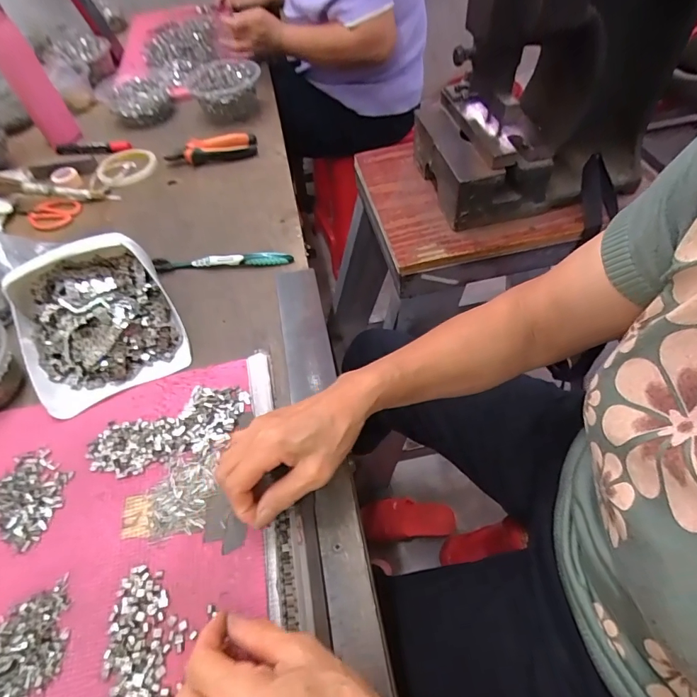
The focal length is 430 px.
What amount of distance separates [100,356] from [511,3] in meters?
0.575

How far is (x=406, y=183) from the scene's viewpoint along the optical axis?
2.269ft

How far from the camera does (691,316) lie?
0.243 m

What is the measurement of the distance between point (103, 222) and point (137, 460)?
0.427 m

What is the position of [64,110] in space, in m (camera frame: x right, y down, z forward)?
(-0.516, -0.431, 0.775)

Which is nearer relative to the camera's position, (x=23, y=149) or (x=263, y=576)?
(x=263, y=576)

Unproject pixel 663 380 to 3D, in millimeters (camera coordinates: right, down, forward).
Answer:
(197, 20, 266)

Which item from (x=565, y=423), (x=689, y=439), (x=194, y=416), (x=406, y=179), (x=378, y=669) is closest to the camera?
(x=689, y=439)

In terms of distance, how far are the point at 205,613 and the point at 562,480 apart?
0.357m

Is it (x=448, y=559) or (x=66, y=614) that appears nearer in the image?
(x=66, y=614)

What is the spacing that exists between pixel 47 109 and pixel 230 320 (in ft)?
2.069

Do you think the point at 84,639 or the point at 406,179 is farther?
the point at 406,179

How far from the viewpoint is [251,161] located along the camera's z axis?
2.326ft

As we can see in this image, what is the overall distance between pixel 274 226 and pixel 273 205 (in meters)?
0.052

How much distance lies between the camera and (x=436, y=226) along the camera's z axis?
2.036 feet

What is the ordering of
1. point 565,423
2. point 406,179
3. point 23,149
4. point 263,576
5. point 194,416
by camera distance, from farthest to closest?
1. point 23,149
2. point 406,179
3. point 565,423
4. point 194,416
5. point 263,576

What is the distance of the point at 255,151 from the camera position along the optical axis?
28.58 inches

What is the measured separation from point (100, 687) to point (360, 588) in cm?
19.1

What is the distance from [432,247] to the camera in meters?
0.593

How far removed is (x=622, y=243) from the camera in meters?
0.305

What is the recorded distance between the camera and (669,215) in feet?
0.871

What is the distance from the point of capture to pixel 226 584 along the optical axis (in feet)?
1.080

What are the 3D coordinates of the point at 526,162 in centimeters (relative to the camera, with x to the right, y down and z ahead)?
(22.9, -23.9, 54.8)
